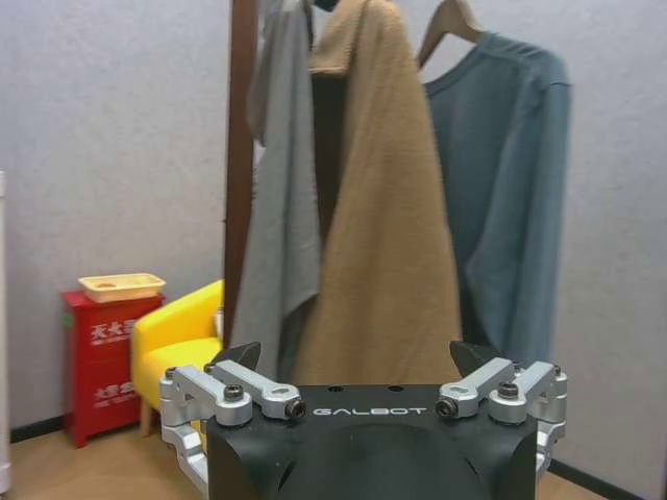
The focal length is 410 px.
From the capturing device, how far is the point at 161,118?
1.574 m

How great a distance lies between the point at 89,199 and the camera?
142.4cm

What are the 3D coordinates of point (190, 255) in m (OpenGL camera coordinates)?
(-0.612, -0.001, -1.720)

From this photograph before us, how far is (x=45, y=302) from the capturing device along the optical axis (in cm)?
136.8

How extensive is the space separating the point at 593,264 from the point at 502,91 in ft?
3.393

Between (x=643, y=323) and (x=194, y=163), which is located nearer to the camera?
(x=643, y=323)

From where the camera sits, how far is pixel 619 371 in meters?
1.261

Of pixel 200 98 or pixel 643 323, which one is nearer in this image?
pixel 643 323

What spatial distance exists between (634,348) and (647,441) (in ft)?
0.941

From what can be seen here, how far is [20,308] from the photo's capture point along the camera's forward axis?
1324 mm

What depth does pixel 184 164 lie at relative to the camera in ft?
5.456

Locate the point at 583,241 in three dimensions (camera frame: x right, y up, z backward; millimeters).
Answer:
(783, 46, -1290)

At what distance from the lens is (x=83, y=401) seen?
1.362 meters

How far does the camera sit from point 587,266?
1.287 metres

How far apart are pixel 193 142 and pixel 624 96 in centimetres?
151.6

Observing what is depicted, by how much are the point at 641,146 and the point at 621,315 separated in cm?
50.4

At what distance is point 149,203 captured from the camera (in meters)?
1.580

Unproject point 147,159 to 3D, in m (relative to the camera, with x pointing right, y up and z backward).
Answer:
(-0.721, 0.367, -1.561)

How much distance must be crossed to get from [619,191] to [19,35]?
1.899m

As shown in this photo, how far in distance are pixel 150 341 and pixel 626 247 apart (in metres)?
1.511
